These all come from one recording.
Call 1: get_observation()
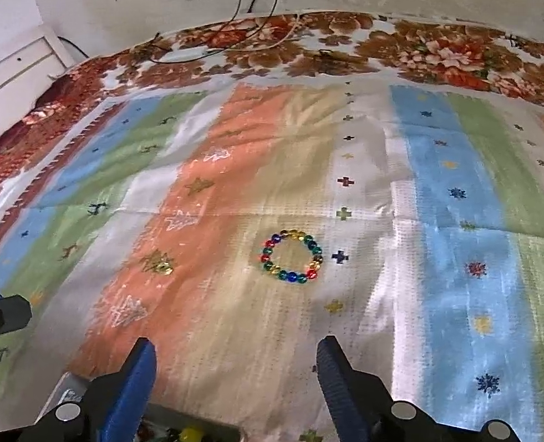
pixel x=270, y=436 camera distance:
206 millimetres
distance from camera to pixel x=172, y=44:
969 millimetres
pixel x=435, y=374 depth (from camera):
225 millimetres
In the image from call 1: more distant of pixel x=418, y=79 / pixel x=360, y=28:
pixel x=360, y=28
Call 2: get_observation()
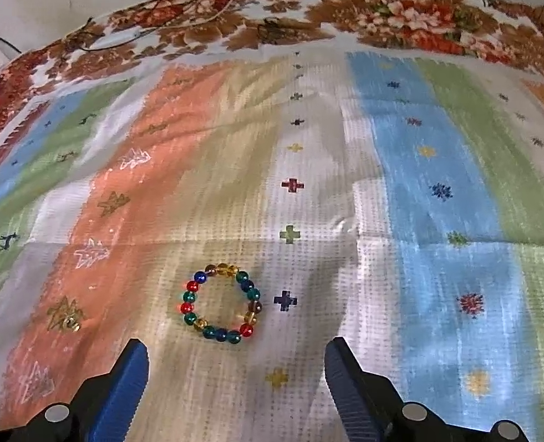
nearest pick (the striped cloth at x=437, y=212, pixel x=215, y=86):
the striped cloth at x=437, y=212
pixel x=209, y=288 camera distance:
254 millimetres
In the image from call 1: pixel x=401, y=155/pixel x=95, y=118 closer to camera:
pixel x=401, y=155
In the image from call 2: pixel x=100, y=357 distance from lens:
219 millimetres
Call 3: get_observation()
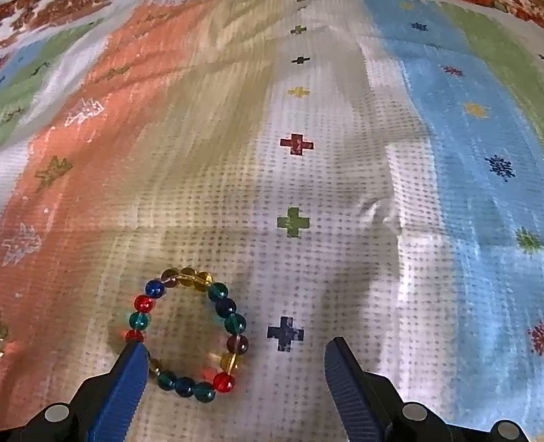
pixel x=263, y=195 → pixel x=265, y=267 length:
43 millimetres
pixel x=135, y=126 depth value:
245 millimetres
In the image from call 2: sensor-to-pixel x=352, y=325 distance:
219 millimetres
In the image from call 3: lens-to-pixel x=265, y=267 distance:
165 millimetres
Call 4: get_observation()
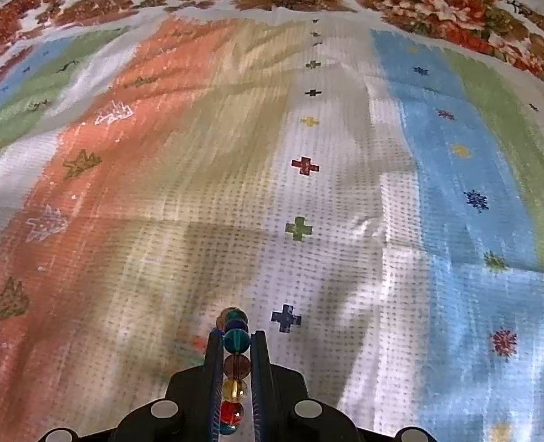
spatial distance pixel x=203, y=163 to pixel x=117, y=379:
165 millimetres
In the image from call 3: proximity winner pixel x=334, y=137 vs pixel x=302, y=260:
pixel x=302, y=260
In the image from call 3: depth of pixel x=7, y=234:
200 millimetres
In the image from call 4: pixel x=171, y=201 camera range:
230 millimetres
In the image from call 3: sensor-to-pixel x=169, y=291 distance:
164 millimetres
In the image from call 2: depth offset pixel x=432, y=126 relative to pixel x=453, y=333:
160 millimetres
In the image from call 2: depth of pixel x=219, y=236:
285 millimetres
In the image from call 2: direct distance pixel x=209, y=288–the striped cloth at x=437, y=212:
205 millimetres
